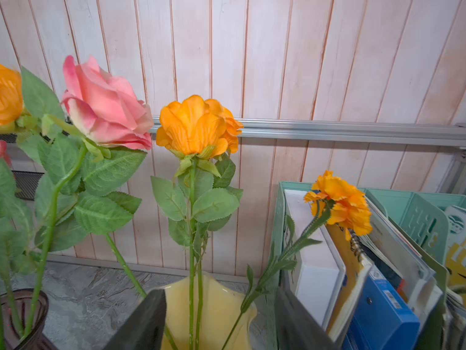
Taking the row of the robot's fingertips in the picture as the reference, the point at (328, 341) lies below it.
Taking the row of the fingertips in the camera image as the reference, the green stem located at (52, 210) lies above it.
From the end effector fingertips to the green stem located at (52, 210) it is 7.1 inches.
